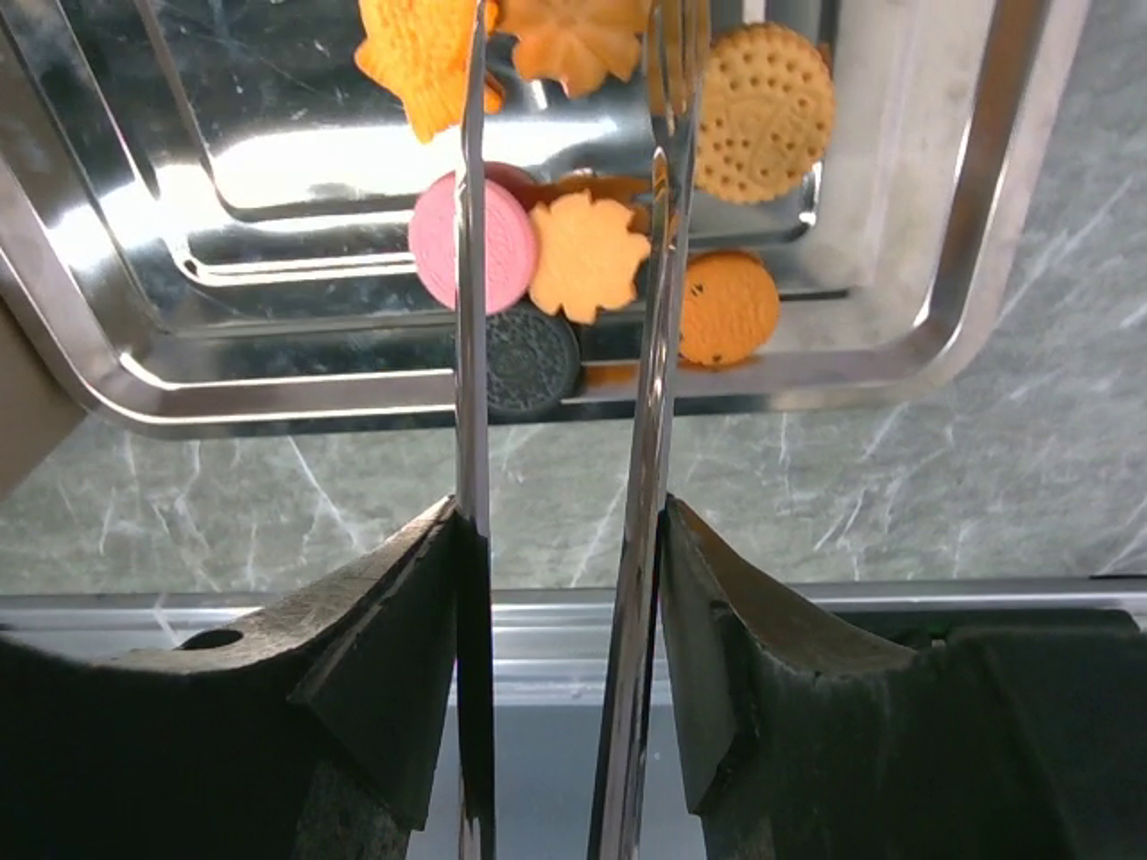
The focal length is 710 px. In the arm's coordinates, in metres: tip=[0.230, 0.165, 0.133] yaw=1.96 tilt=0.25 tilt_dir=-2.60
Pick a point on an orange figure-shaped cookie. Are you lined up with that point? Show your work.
Orange figure-shaped cookie: at (416, 49)
Where the gripper would land: (587, 291)
Gap right in the image ≈ -0.047 m
Gap up in the image ≈ 0.073 m
Image right, in the arm's axes = (cos(yaw), sin(yaw)) = (cos(1.96), sin(1.96)) = (-0.379, 0.925)
Image up, in the arm's axes = (-sin(yaw), cos(yaw)) = (-0.925, -0.379)
Move = gap right · image right + gap up · image up = -0.047 · (-0.379, 0.925) + 0.073 · (-0.925, -0.379) = (-0.050, -0.071) m
Goal = tip + move = (0.230, 0.165) + (-0.050, -0.071) = (0.180, 0.094) m
Length of the move = √((-0.050)² + (-0.071)²) = 0.087 m
Lined up (within 0.02 m)? 0.087 ≥ 0.02, so no
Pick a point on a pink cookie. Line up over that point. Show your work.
Pink cookie: at (511, 242)
Where the gripper would land: (587, 291)
Gap right in the image ≈ -0.024 m
Gap up in the image ≈ 0.017 m
Image right, in the arm's axes = (cos(yaw), sin(yaw)) = (cos(1.96), sin(1.96)) = (-0.379, 0.925)
Image up, in the arm's axes = (-sin(yaw), cos(yaw)) = (-0.925, -0.379)
Move = gap right · image right + gap up · image up = -0.024 · (-0.379, 0.925) + 0.017 · (-0.925, -0.379) = (-0.007, -0.029) m
Goal = tip + move = (0.230, 0.165) + (-0.007, -0.029) = (0.223, 0.136) m
Length of the move = √((-0.007)² + (-0.029)²) = 0.030 m
Lined up before moving (within 0.02 m)? 0.030 ≥ 0.02, so no
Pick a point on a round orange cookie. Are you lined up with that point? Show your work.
Round orange cookie: at (730, 309)
Where the gripper would land: (587, 291)
Gap right in the image ≈ 0.049 m
Gap up in the image ≈ -0.009 m
Image right, in the arm's axes = (cos(yaw), sin(yaw)) = (cos(1.96), sin(1.96)) = (-0.379, 0.925)
Image up, in the arm's axes = (-sin(yaw), cos(yaw)) = (-0.925, -0.379)
Move = gap right · image right + gap up · image up = 0.049 · (-0.379, 0.925) + (-0.009) · (-0.925, -0.379) = (-0.010, 0.049) m
Goal = tip + move = (0.230, 0.165) + (-0.010, 0.049) = (0.220, 0.214) m
Length of the move = √((-0.010)² + 0.049²) = 0.050 m
Lined up (within 0.02 m)? 0.050 ≥ 0.02, so no
